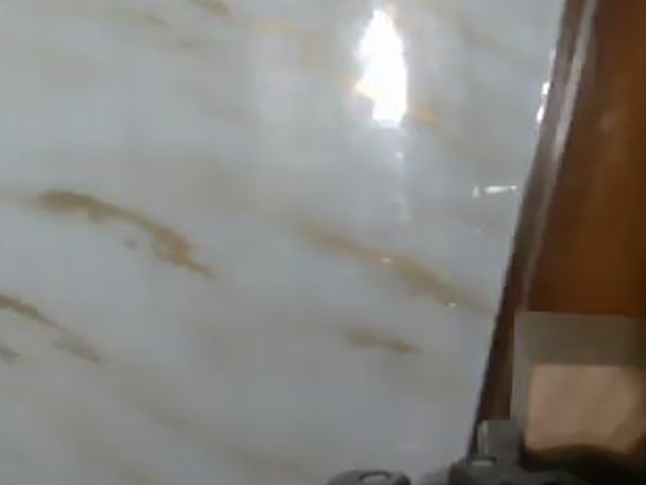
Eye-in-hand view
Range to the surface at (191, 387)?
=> 555 mm.
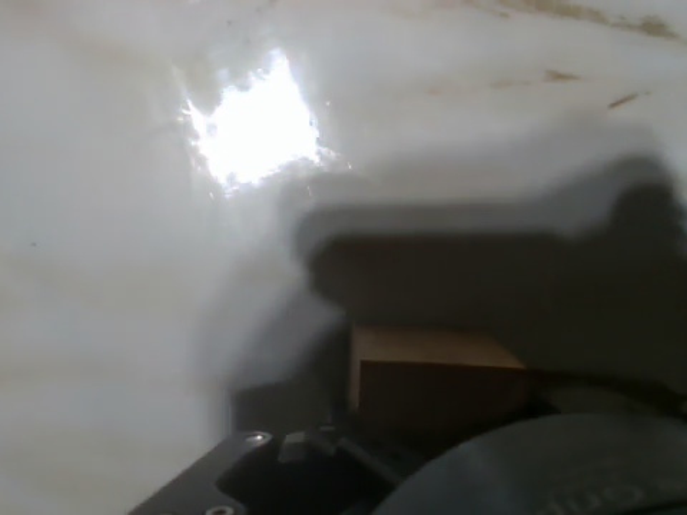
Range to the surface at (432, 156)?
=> 237 mm.
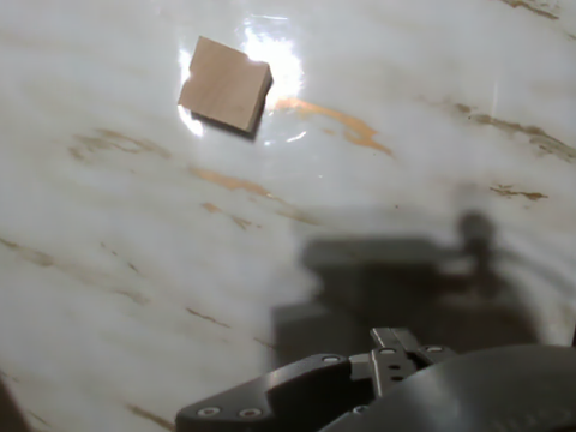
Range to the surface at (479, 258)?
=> 428 mm.
